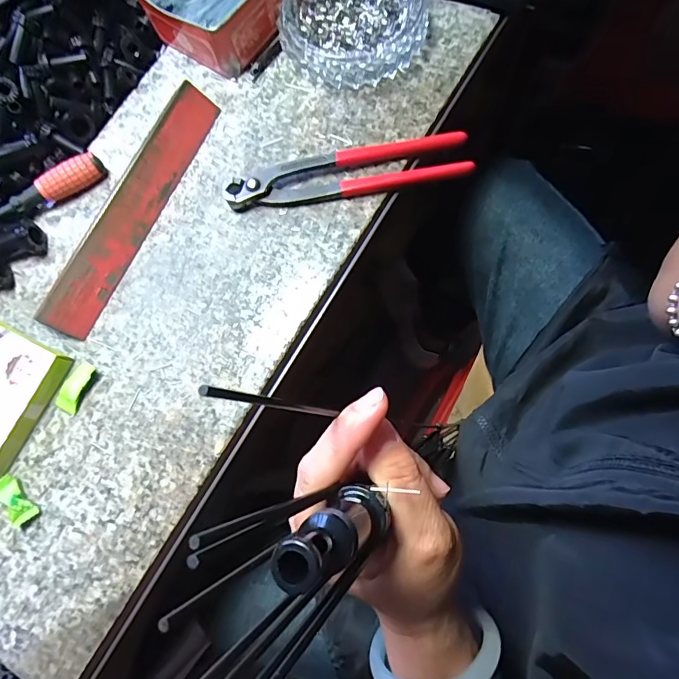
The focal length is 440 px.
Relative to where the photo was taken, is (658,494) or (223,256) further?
(223,256)

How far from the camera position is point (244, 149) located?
15.13 inches

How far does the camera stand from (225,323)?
347 millimetres

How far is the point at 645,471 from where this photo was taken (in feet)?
0.694

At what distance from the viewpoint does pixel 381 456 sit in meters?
0.184

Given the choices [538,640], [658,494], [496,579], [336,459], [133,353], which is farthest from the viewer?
[133,353]

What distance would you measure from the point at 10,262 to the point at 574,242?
54.5cm

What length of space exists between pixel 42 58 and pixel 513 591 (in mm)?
558

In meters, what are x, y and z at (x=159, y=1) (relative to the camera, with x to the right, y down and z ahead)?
(-0.156, -0.294, 0.384)

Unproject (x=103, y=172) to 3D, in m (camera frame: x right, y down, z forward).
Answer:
(-0.206, -0.145, 0.386)

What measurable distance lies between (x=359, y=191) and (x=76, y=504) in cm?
32.0

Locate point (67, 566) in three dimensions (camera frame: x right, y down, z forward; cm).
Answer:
(-19.3, 16.1, 31.4)

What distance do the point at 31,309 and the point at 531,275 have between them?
484 millimetres

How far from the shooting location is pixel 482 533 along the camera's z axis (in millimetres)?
322

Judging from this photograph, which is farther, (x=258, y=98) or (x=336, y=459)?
(x=258, y=98)

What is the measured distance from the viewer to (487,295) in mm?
531

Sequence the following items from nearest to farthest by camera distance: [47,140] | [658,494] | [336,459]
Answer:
[336,459], [658,494], [47,140]

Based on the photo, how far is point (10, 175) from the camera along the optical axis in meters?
0.380

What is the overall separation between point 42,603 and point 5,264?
0.874ft

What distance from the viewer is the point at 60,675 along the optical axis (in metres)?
0.298

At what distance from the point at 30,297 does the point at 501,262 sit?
468 millimetres

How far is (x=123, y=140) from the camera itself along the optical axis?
1.313ft

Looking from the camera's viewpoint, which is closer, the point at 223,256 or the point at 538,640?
the point at 538,640
